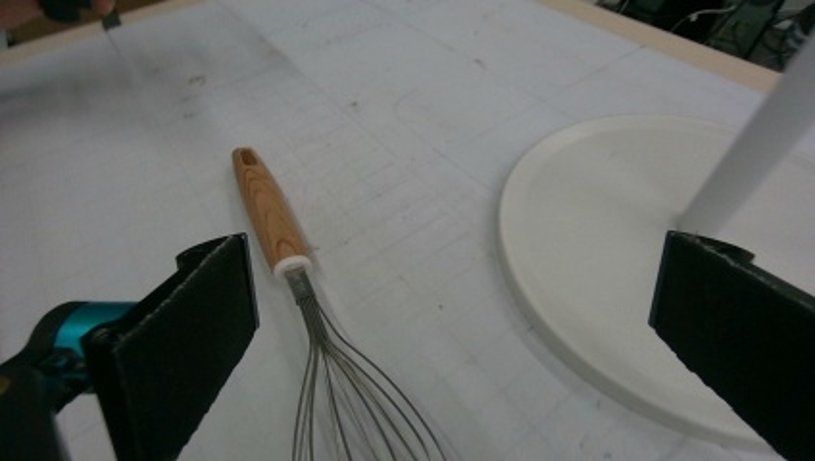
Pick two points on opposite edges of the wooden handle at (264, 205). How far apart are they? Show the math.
True size ≈ 2.2 cm
Edge pixels: (248, 212), (284, 197)
Size in pixels = √((284 − 248)² + (212 − 197)²) = 39 px
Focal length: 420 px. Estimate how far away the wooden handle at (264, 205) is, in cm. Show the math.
Depth = focal length × true size ÷ size in pixels = 420 × 2.2 ÷ 39 = 23.7 cm
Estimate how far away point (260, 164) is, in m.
0.273
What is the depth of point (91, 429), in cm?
18.5
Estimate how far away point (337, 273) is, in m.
0.230
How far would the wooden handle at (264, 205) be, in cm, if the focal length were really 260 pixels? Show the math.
Depth = focal length × true size ÷ size in pixels = 260 × 2.2 ÷ 39 = 14.7 cm
